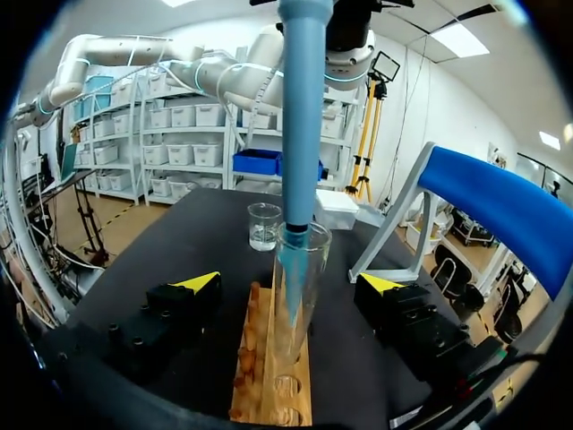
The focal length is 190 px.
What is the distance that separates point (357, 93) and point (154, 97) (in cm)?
217.5

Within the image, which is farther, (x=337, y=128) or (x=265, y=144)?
(x=265, y=144)

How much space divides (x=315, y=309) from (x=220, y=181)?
1.99 meters

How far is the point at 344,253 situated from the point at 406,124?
8.211ft

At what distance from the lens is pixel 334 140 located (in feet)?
5.27

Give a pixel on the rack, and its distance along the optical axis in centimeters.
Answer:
(269, 371), 10.5 centimeters

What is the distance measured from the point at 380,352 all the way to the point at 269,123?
175.4 cm

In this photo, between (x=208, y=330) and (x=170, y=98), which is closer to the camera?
(x=208, y=330)

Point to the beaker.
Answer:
(264,227)

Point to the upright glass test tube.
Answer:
(300, 300)

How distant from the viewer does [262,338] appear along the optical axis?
0.621 feet

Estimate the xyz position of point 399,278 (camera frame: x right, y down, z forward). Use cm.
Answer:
(22.2, 13.9, 31.8)

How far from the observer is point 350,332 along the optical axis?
0.22 metres

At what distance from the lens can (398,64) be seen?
1.08 metres

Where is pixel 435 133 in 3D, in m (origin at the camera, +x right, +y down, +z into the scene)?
(2.180, -1.147, 2.034)

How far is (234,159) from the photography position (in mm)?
1685

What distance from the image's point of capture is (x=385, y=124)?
2032 millimetres

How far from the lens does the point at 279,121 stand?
153.1cm

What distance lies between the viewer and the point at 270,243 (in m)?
0.38
